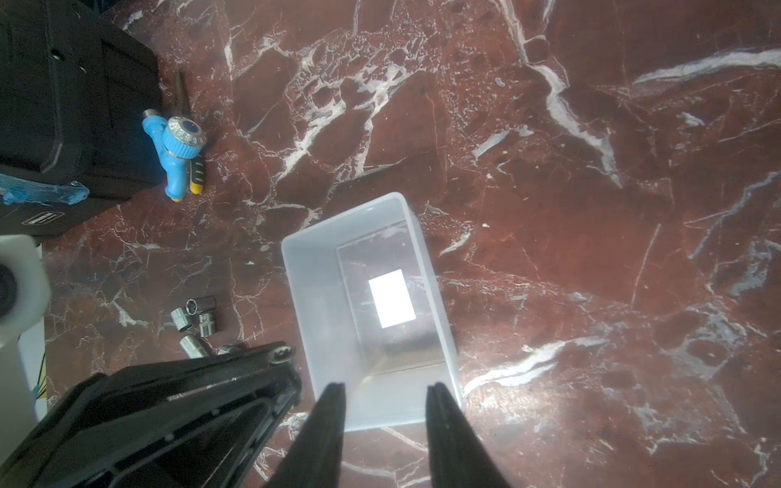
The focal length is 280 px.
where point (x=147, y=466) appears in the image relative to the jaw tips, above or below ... Below
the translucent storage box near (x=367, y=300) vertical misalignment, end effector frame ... Down 8.5 centimeters
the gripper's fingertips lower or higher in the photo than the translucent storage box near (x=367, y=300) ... Lower
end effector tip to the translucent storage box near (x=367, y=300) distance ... 18.0 centimeters
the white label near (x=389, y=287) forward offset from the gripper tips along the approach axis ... 15.8 centimeters
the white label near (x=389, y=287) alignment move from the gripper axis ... Right 0.4 centimeters, down 7.0 centimeters
